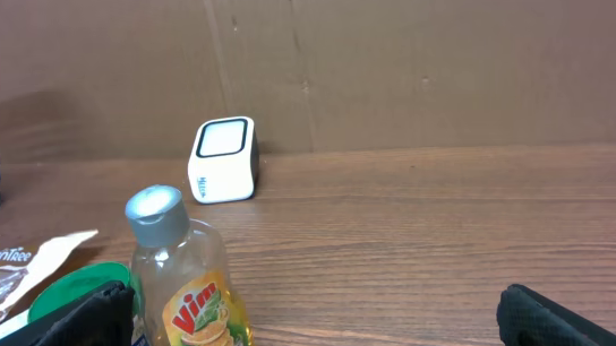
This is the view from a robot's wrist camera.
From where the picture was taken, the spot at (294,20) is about 56.0 cm away.
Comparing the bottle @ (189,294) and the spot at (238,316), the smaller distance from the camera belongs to the bottle @ (189,294).
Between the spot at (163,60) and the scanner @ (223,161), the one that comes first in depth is the scanner @ (223,161).
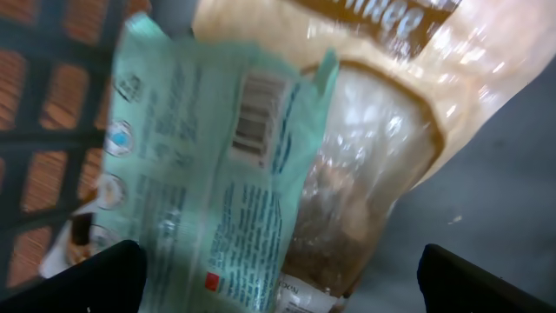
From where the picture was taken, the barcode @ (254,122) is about 8.5 cm away.
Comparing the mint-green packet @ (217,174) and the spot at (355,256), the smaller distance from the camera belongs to the mint-green packet @ (217,174).
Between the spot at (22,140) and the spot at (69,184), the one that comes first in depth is the spot at (22,140).
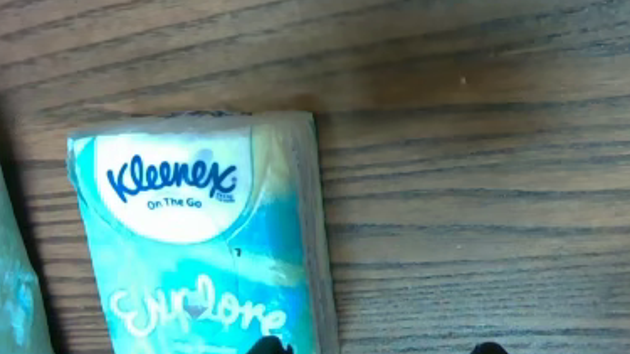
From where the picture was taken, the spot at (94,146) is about 12.8 cm away.
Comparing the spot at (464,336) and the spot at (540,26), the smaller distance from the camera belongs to the spot at (540,26).
